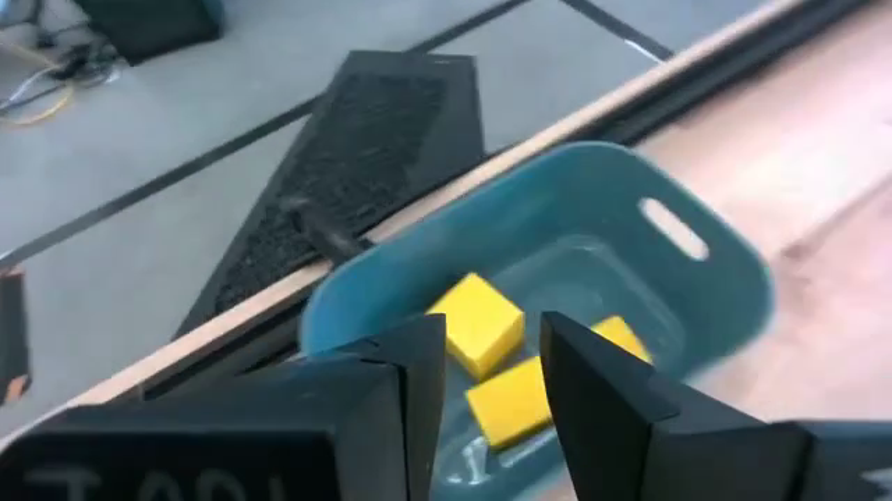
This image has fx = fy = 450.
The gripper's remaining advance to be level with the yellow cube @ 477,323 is 7.2 cm.
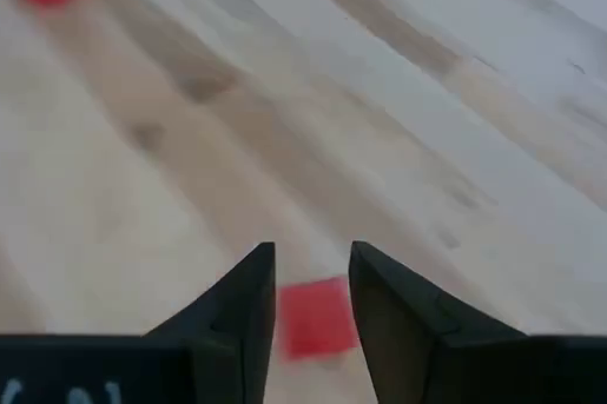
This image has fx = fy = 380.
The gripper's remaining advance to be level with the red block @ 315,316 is 5.3 cm.
